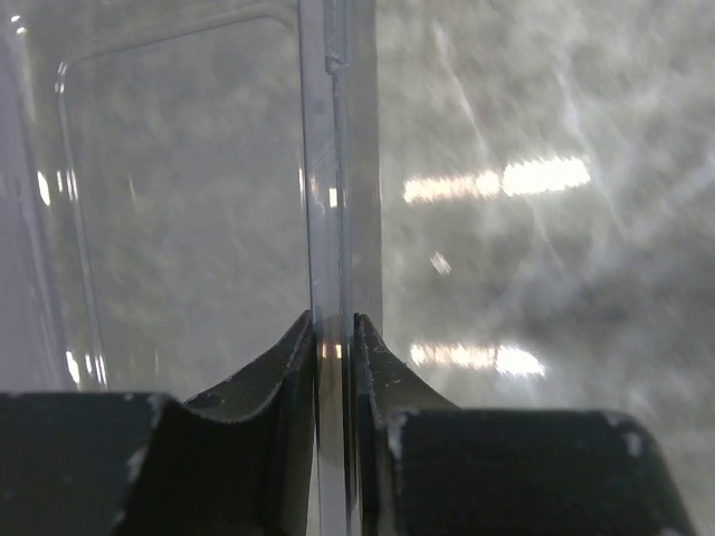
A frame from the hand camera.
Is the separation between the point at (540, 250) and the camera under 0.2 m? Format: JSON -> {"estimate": true}
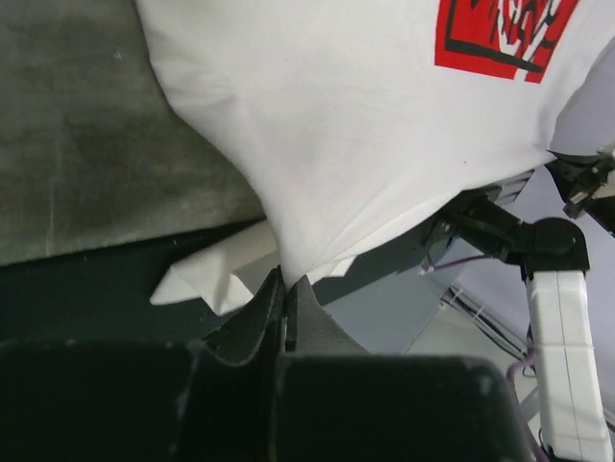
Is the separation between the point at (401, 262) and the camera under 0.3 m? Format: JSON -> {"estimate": false}
